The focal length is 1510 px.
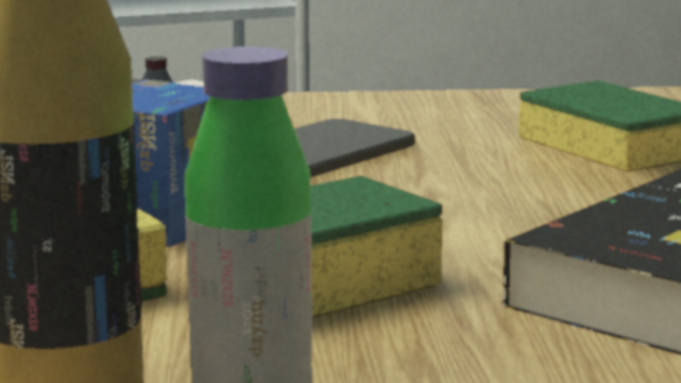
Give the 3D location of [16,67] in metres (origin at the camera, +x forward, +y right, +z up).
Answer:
(0.509, -0.110, 0.042)

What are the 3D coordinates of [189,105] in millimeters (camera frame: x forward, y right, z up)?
(775, -78, 44)

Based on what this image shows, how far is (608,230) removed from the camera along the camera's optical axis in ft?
2.276

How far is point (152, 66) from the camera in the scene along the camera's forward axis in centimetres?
202.2

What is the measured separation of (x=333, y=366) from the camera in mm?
624

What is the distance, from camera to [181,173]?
2.545 ft

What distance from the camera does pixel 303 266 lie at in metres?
0.537

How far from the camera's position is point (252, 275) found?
20.70 inches

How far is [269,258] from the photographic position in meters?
0.526

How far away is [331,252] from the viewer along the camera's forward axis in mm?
673

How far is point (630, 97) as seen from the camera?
97.4 cm

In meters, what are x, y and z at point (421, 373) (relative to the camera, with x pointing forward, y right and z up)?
(0.616, 0.033, -0.074)

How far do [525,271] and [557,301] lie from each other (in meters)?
0.020
